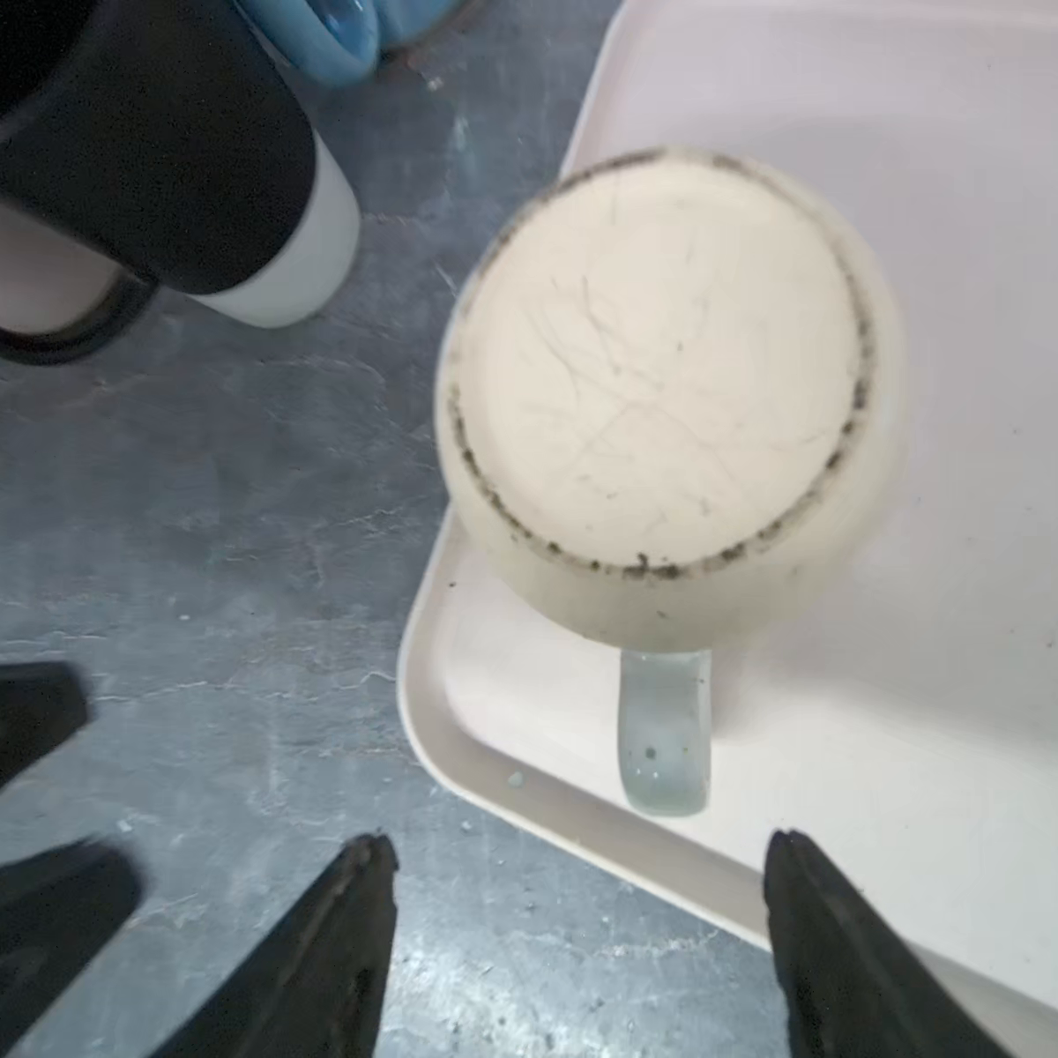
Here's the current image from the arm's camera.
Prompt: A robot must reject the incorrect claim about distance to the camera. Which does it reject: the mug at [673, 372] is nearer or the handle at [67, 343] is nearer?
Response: the handle is nearer

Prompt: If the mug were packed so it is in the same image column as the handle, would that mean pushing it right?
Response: no

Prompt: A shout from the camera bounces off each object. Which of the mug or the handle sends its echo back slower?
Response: the handle

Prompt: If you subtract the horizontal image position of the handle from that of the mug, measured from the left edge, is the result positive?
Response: yes

